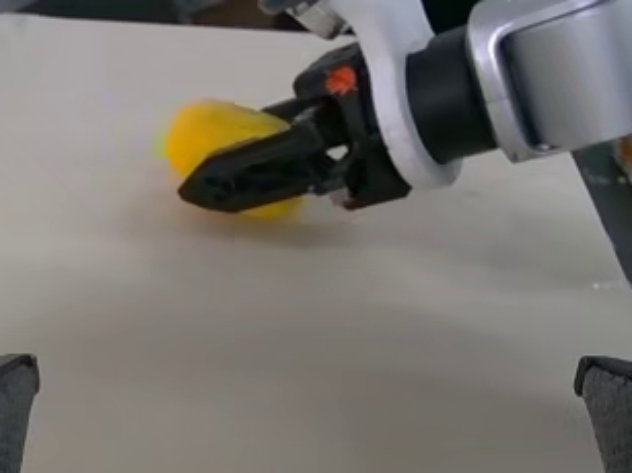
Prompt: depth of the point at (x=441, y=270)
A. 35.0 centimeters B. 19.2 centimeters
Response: A.

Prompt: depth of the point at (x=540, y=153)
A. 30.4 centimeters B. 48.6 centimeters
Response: A.

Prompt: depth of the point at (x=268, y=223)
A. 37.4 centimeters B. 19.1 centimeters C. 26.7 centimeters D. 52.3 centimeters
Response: A.

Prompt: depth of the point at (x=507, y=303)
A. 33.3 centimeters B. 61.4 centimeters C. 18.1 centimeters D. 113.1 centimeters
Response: A.

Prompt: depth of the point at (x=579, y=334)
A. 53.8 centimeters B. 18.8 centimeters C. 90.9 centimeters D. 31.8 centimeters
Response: D.

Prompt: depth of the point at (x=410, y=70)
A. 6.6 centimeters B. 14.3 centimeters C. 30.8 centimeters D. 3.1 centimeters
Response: C.

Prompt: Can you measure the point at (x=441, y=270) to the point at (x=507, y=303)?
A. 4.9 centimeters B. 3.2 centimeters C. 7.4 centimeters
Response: B.

